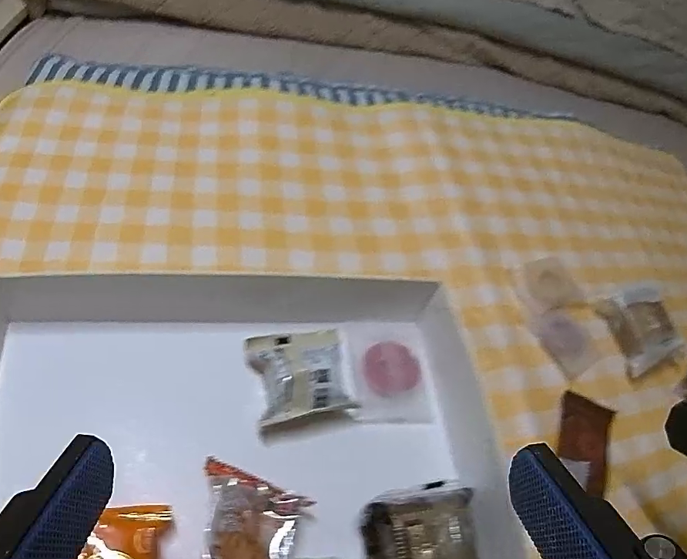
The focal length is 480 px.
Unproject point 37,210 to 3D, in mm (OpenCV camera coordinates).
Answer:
(-248, -60, 337)

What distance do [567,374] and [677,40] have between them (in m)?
0.84

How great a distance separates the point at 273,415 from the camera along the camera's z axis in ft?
0.96

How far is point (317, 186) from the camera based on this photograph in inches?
17.27

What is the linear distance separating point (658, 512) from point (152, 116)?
1.959 feet

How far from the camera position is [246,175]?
1.392 ft

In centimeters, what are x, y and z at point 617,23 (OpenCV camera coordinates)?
(50.6, -47.0, 68.9)

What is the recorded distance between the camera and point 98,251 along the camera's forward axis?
13.31 inches

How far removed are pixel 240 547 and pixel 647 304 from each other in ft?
1.45

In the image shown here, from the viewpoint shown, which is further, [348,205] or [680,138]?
[680,138]

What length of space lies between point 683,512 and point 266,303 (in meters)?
0.41

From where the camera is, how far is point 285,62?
589mm

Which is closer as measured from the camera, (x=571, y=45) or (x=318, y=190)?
(x=318, y=190)

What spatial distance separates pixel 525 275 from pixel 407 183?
5.63 inches

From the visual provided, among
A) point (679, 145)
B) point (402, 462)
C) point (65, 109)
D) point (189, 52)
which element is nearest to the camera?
point (402, 462)

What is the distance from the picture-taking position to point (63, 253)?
0.33 meters

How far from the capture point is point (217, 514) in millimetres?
241

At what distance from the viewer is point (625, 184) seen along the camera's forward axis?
0.55 meters

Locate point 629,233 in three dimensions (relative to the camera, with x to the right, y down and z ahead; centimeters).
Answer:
(34.0, -5.9, 50.1)

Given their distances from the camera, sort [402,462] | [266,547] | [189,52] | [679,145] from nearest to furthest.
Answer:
1. [266,547]
2. [402,462]
3. [189,52]
4. [679,145]

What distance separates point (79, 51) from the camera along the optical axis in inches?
20.39

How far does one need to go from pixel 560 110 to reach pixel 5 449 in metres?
0.81

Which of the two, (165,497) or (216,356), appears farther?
(216,356)
